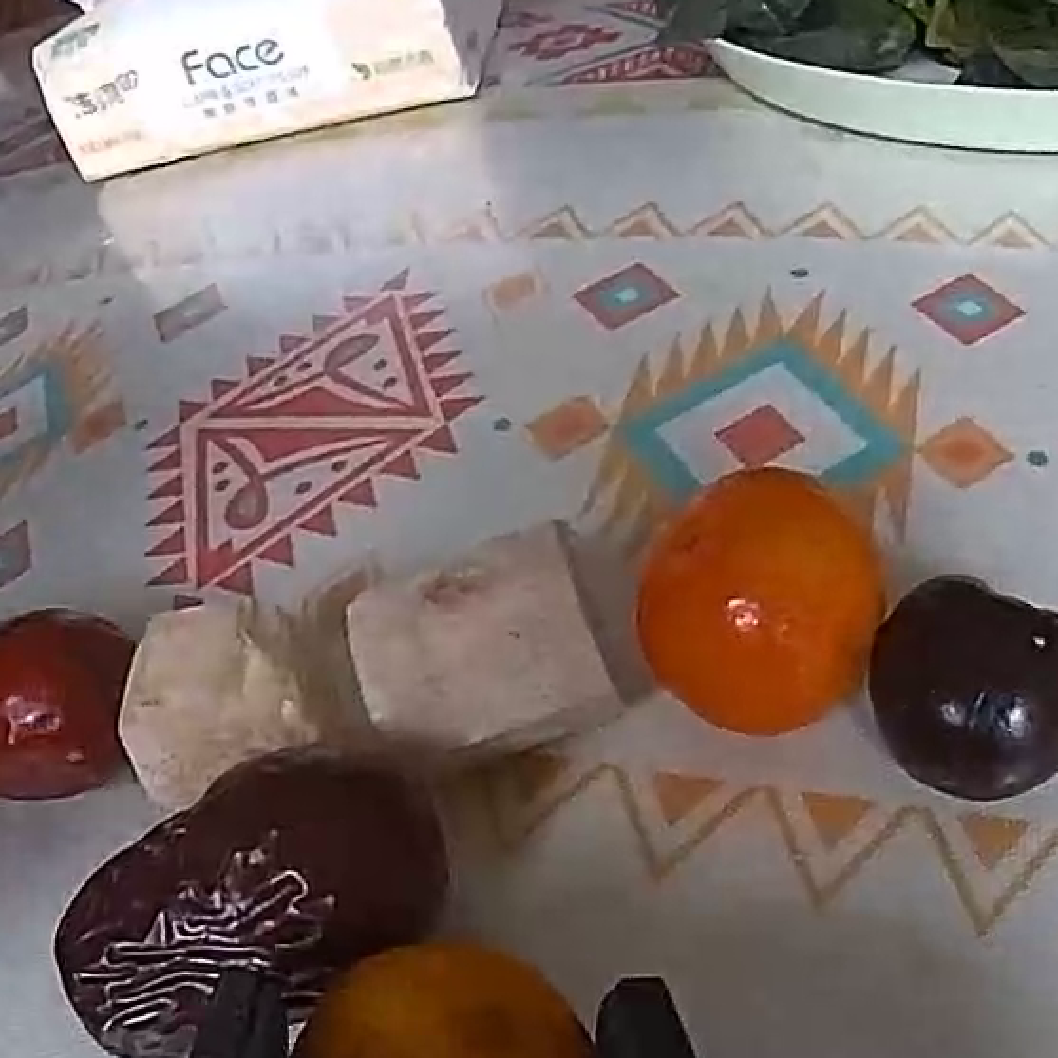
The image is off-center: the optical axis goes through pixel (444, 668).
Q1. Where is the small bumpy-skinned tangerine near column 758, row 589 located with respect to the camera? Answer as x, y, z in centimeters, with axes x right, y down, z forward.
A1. (3.9, -1.4, 13.4)

